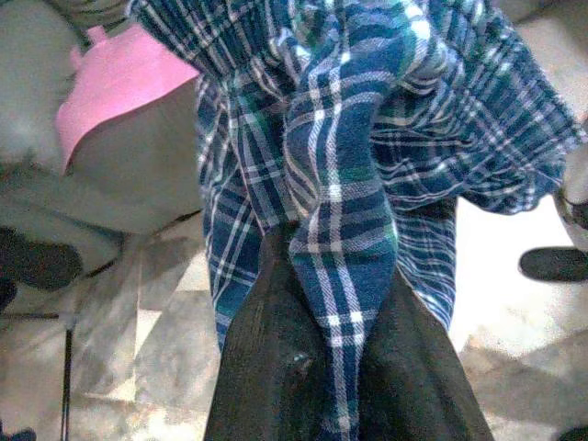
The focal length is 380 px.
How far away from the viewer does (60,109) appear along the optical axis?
2.727 feet

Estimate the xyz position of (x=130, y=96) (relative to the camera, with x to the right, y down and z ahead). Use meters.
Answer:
(-0.324, -0.238, 0.717)

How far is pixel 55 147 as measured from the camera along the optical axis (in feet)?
2.525

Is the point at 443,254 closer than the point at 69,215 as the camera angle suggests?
Yes

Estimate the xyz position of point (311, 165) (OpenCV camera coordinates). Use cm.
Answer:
(0.2, -0.9, 6.3)

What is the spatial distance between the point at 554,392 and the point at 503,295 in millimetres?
166

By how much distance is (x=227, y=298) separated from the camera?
0.124 meters

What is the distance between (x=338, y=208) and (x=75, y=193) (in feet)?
3.104

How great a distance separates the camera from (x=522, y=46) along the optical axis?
0.128 m

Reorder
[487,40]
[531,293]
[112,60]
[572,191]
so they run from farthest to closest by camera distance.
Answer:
[112,60]
[531,293]
[572,191]
[487,40]

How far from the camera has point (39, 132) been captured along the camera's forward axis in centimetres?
76.2

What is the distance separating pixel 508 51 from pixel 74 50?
1.091 metres

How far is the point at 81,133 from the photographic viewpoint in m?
0.722

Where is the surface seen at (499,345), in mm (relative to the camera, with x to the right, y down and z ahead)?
(355, 222, 653)

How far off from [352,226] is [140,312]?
113.4 centimetres

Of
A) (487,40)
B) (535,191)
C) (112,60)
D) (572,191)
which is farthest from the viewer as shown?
(112,60)

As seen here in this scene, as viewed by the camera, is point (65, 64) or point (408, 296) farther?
point (65, 64)

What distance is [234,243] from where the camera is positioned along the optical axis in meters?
0.125

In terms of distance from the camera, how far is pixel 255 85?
100 millimetres

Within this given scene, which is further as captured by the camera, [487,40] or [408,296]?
[487,40]

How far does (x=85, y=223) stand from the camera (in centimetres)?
97.7

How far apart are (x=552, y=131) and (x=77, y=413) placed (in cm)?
127.8
